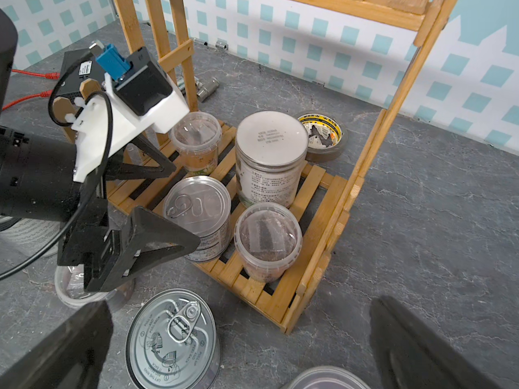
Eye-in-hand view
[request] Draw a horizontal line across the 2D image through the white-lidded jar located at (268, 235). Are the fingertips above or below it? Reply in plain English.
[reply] The fingertips appear below the white-lidded jar located at (268, 235) in the 2D image.
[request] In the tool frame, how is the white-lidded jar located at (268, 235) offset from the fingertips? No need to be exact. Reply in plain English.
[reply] In the end effector's own frame, reaching the white-lidded jar located at (268, 235) takes a move of 3 centimetres right, 10 centimetres down and 17 centimetres forward.
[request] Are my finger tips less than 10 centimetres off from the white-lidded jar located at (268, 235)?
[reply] No
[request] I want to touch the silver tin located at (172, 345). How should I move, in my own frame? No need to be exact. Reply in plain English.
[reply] To touch the silver tin located at (172, 345), the robot must shift its gripper 6 centimetres left, 14 centimetres down and 8 centimetres forward.
